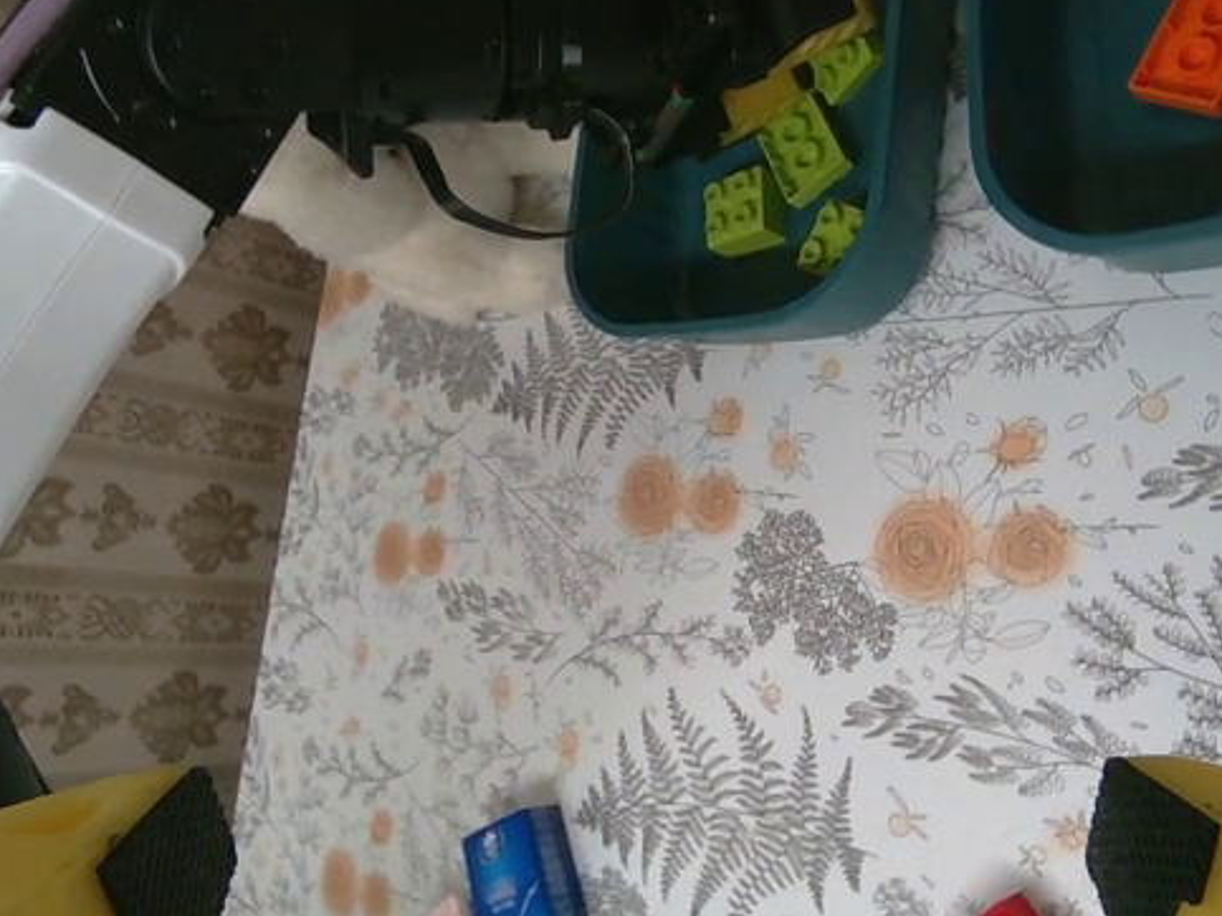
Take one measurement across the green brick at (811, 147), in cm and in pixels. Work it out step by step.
Physical size: about 3.1 cm
Endpoints: (772, 169), (834, 135)
Size in the image = sqrt((834 - 772)^2 + (169 - 135)^2) = 71 px
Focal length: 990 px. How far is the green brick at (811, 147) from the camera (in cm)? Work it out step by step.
Distance from the camera = focal length * physical size / size in the image = 990 * 3.1 / 71 = 43.2 cm
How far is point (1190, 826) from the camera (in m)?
0.078
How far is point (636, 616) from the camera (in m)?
0.476
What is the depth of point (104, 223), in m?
0.248
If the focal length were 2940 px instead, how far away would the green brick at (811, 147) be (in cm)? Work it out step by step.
Distance from the camera = focal length * physical size / size in the image = 2940 * 3.1 / 71 = 128.4 cm
